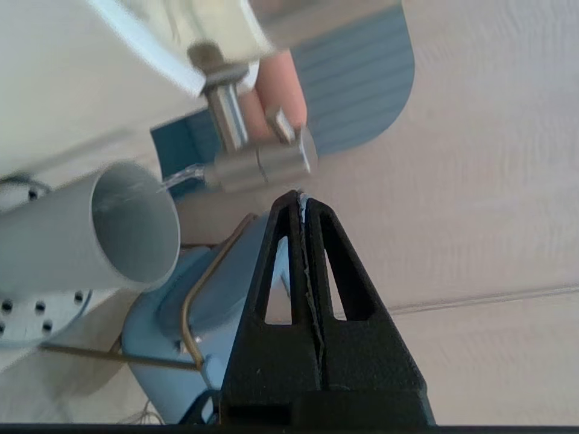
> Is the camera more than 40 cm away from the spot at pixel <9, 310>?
No
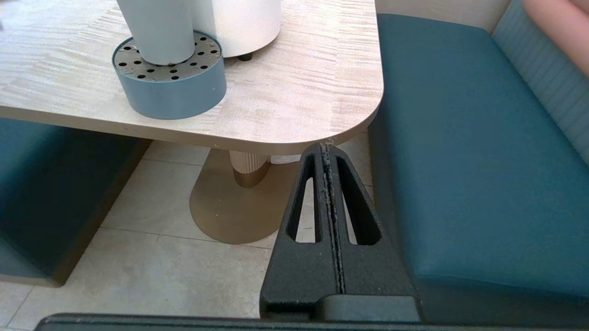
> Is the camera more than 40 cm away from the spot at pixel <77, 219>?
Yes
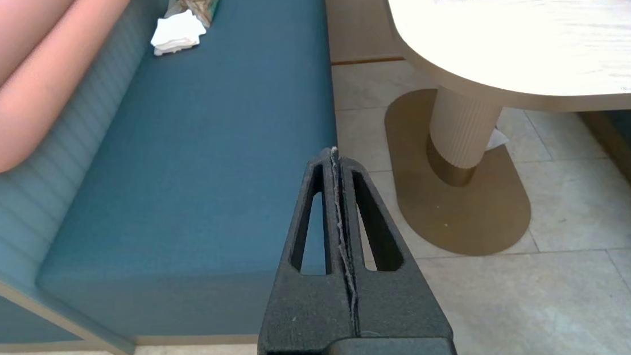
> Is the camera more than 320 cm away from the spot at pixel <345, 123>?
No
